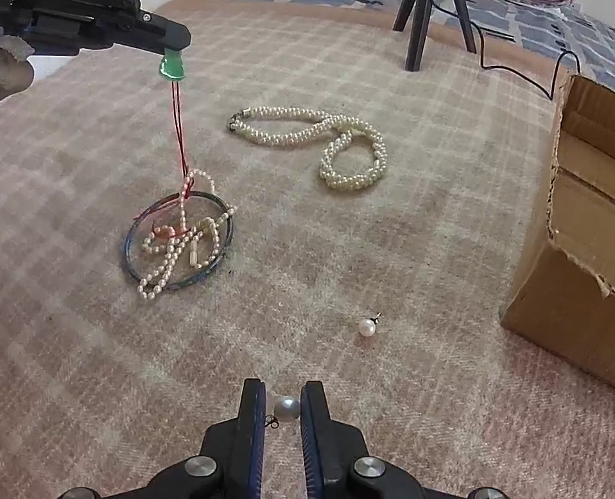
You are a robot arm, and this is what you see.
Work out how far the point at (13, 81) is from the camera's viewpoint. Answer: 5.4in
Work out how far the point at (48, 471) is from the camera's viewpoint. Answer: 5.4in
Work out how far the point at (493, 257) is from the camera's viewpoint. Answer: 8.6in
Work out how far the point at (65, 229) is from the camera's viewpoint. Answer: 9.6in
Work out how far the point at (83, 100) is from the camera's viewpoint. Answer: 14.9in
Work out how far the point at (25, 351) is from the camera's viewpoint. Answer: 7.2in
